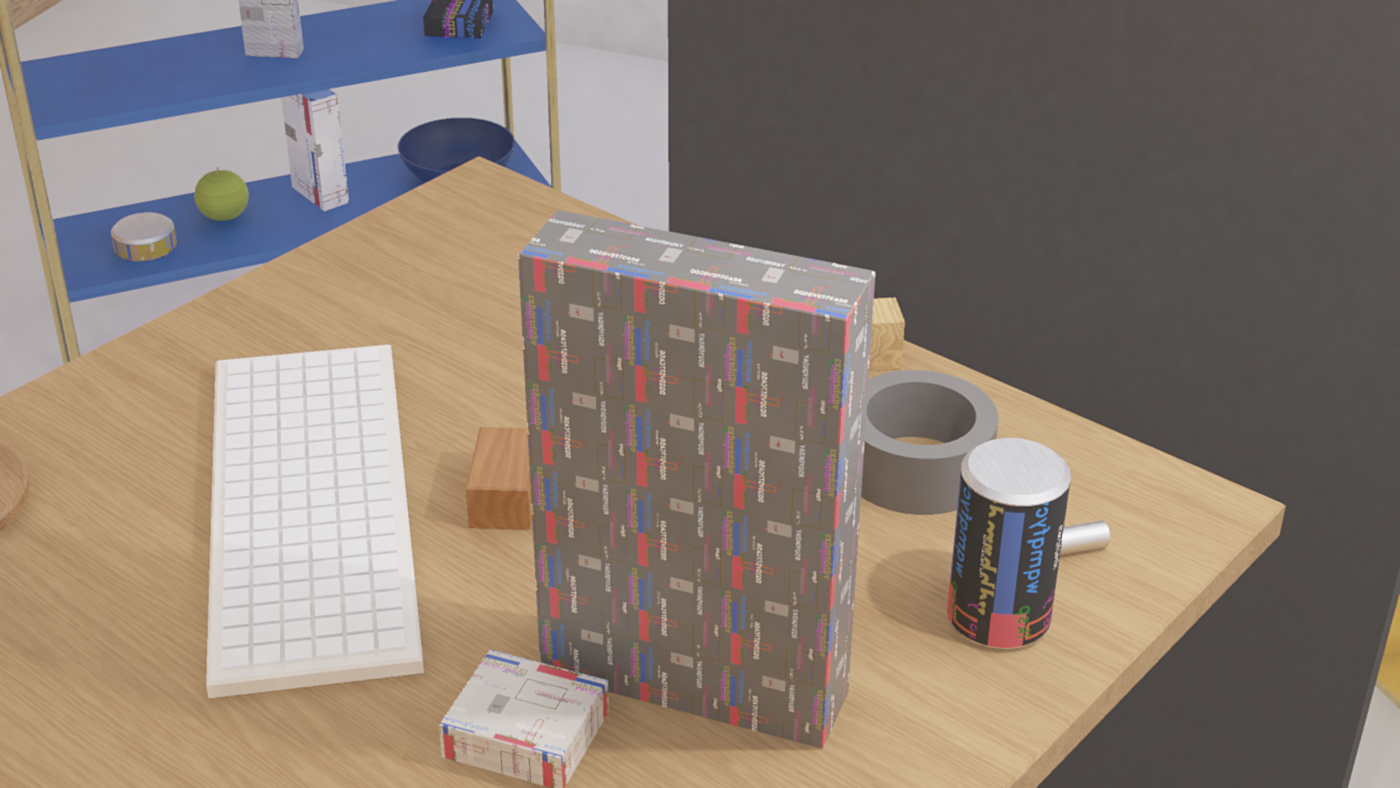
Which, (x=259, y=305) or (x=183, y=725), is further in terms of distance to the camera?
(x=259, y=305)

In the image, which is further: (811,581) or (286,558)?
(286,558)

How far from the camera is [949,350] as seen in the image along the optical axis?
1902mm

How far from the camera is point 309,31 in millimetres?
2810

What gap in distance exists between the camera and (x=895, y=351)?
150.6 cm

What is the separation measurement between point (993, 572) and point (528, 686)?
0.950 ft

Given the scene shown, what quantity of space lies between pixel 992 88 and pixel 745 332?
766 millimetres

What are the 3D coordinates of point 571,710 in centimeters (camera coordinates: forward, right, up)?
(117.2, -7.5, -18.5)

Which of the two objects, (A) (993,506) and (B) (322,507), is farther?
(B) (322,507)

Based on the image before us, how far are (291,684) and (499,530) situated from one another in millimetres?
194

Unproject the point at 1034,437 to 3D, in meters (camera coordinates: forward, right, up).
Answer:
(1.445, 0.241, -0.031)

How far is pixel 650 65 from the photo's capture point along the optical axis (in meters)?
3.898

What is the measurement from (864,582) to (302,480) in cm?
39.0

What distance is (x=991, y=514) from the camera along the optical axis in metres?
1.198

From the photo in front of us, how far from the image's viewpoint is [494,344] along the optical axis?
1.542 m

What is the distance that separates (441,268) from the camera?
1.635 metres

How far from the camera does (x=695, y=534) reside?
112.8 cm
